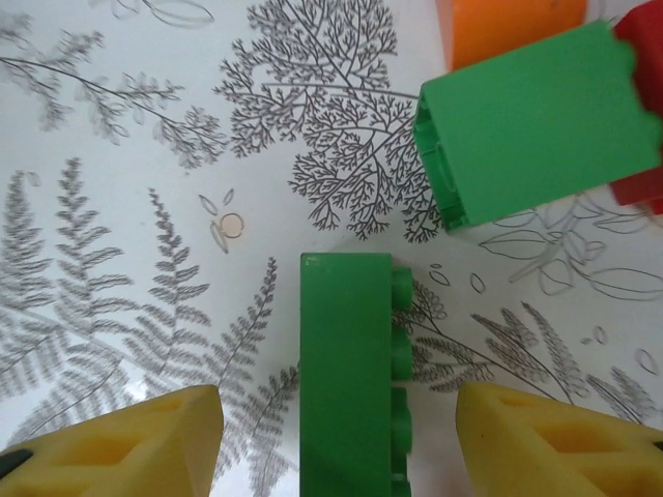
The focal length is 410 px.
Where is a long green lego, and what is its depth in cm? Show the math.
Location: (352, 373)
Edge pixels: (299, 374), (412, 374)
Apparent span = 412 − 299 = 113 px
True span ≈ 2.4 cm
Distance = focal length × true span ÷ apparent span = 410 × 2.4 ÷ 113 = 8.7 cm
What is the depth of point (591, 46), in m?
0.08
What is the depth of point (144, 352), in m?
0.12
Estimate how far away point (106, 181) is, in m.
0.12
